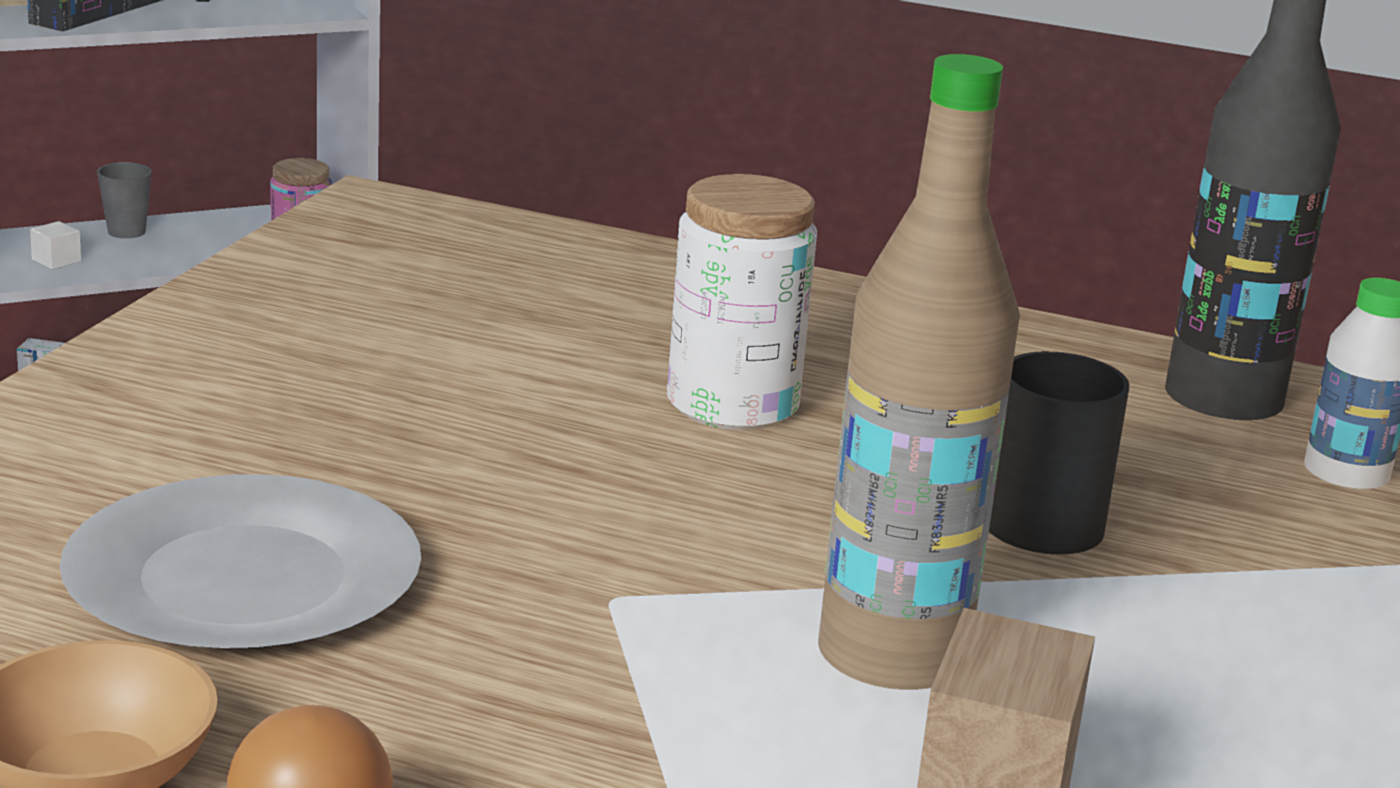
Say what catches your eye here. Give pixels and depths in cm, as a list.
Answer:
- mug [1058, 452]: 116.0 cm
- plate [240, 561]: 110.7 cm

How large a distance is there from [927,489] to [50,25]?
1.852 metres

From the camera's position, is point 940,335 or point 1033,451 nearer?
point 940,335

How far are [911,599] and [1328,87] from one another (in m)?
0.479

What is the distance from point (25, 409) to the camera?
1.255 meters

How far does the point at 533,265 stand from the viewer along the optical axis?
4.977ft

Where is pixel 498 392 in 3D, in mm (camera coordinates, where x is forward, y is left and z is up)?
(1323, 123, 1)

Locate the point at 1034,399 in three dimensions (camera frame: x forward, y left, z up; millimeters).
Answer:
(1154, -178, -3)

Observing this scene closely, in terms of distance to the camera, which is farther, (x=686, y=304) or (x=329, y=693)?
(x=686, y=304)

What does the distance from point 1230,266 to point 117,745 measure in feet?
2.394

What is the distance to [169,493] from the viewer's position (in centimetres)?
114.7

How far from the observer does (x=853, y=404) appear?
1011 mm

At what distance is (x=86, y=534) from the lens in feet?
3.611

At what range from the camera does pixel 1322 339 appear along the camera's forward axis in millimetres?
3693

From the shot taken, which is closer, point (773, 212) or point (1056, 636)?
point (1056, 636)

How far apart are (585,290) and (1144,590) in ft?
1.596

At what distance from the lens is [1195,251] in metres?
1.350

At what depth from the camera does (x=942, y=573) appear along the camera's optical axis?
1024 millimetres
